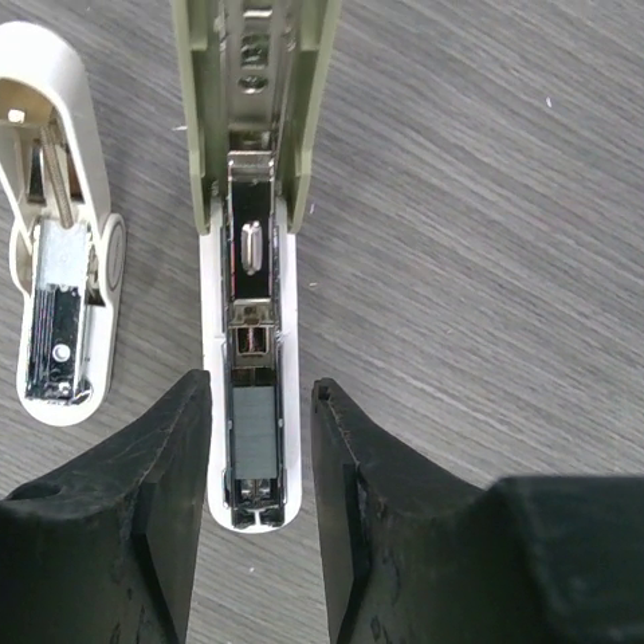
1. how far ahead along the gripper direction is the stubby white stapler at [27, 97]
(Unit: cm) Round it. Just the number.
3
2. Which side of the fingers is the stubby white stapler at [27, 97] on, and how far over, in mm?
left by 48
